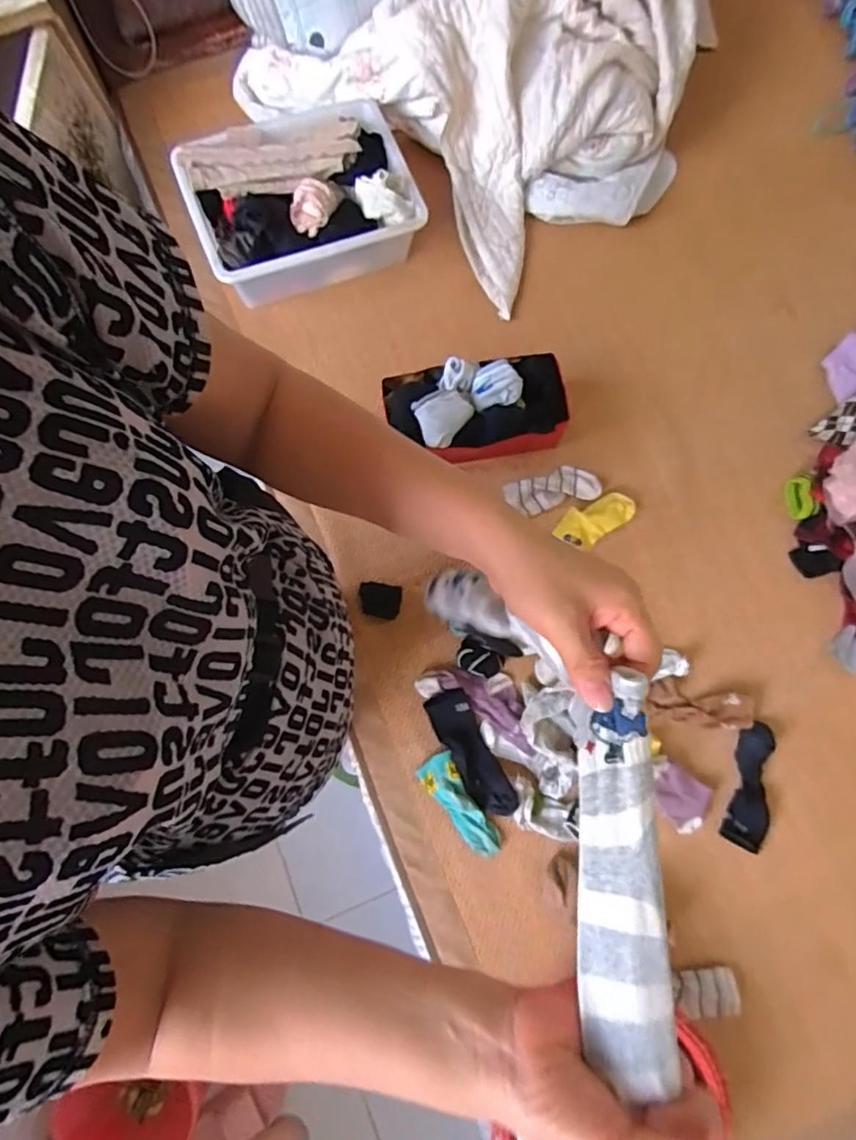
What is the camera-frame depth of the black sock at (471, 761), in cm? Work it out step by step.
Edges: (439, 692), (505, 817)
Physical size across the view ≈ 21.1 cm
Apparent size = sqrt((505 - 439)^2 + (817 - 692)^2) = 141 px
Focal length ≈ 580 px
Depth = focal length * physical size / apparent size = 580 * 21.1 / 141 = 86.8 cm
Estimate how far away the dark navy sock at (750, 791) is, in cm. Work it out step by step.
Edges: (765, 723), (740, 848)
Physical size across the view ≈ 19.2 cm
Apparent size = sqrt((765 - 740)^2 + (848 - 723)^2) = 127 px
Depth = focal length * physical size / apparent size = 580 * 19.2 / 127 = 87.7 cm
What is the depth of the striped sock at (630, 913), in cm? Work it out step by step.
Edges: (613, 669), (652, 1106)
Physical size across the view ≈ 23.7 cm
Apparent size = sqrt((652 - 613)^2 + (1106 - 669)^2) = 439 px
Depth = focal length * physical size / apparent size = 580 * 23.7 / 439 = 31.3 cm
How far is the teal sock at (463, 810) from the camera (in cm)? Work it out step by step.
Edges: (429, 757), (490, 857)
Physical size across the view ≈ 17.0 cm
Apparent size = sqrt((490 - 429)^2 + (857 - 757)^2) = 117 px
Depth = focal length * physical size / apparent size = 580 * 17.0 / 117 = 84.3 cm
